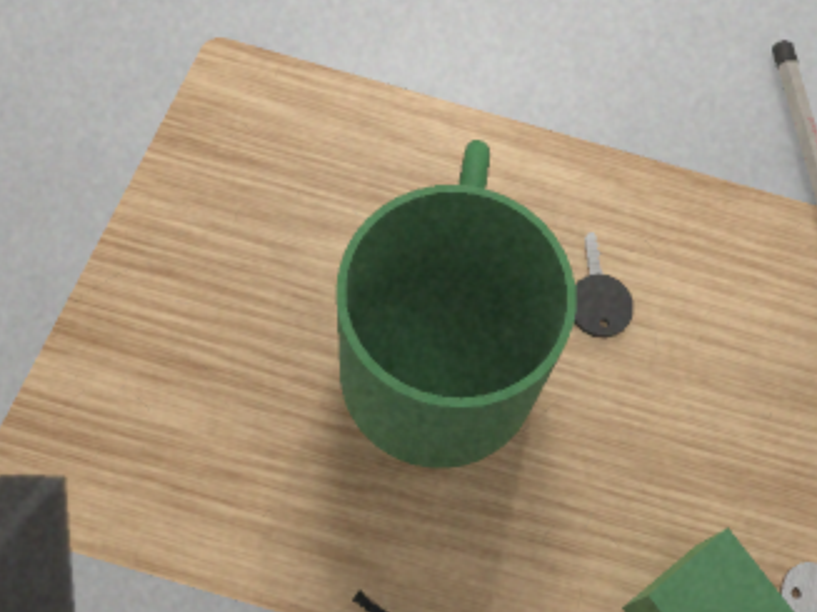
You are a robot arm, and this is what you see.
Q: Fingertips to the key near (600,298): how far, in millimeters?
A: The key near (600,298) is 306 mm away.
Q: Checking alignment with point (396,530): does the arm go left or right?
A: I'd say left.
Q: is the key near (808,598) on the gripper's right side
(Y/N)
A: Y.
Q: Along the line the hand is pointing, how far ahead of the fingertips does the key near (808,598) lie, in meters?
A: It's 0.230 m.
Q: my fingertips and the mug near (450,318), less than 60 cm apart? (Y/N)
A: Y.
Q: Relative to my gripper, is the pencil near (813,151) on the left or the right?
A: Easy: right.
